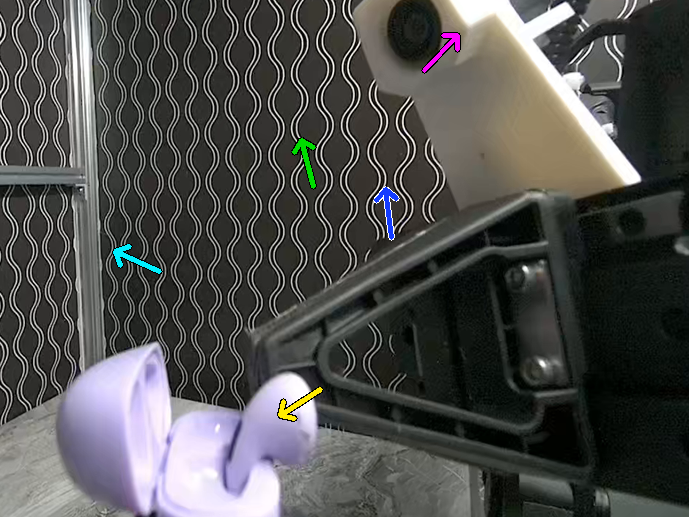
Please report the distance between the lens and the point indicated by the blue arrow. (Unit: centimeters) 78.9 centimeters.
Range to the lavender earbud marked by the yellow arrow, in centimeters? 8.3 centimeters.
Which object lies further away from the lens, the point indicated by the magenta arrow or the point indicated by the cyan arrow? The point indicated by the cyan arrow.
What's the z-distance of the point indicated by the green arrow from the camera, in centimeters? 80.9 centimeters.
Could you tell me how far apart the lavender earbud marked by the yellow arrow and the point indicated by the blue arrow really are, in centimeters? 72.0 centimeters.
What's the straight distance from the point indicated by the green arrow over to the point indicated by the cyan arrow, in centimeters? 44.5 centimeters.
